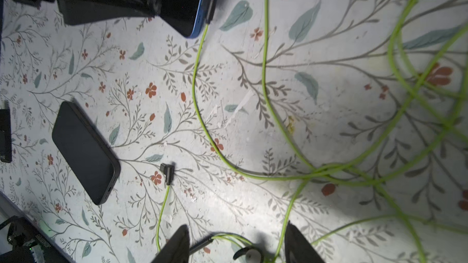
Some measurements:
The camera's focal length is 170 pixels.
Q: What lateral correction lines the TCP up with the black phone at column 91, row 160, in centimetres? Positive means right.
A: -20.2
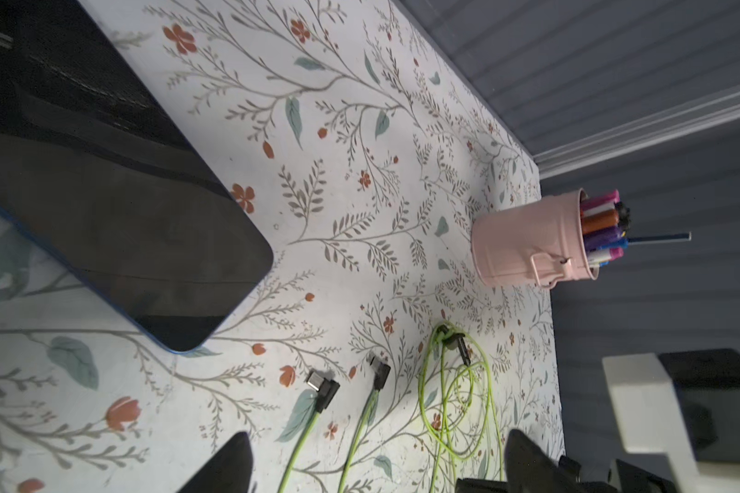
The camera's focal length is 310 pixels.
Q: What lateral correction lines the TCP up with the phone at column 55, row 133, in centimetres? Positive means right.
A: -12.5
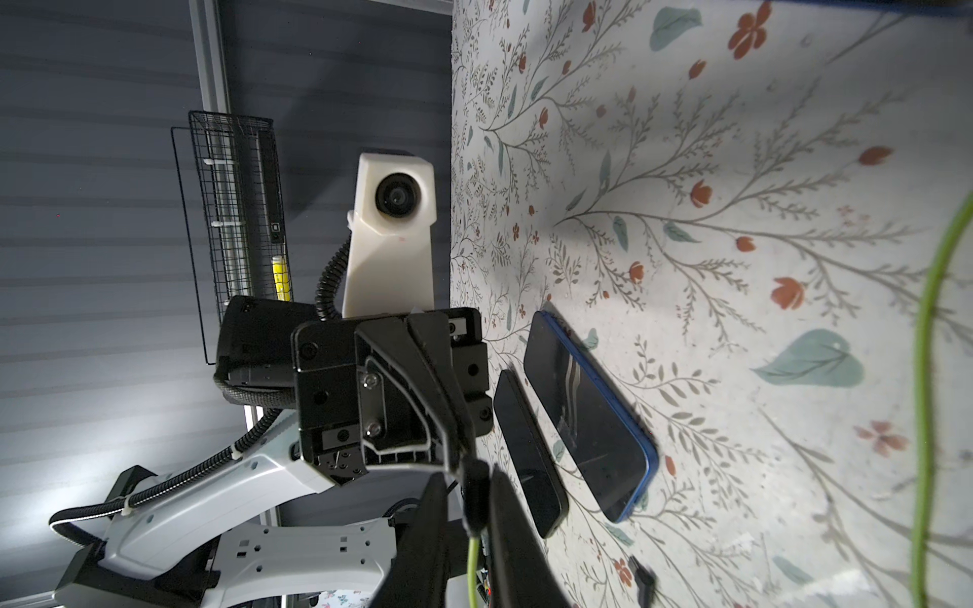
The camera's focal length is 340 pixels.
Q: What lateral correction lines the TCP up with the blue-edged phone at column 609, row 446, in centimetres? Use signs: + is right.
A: 8.8
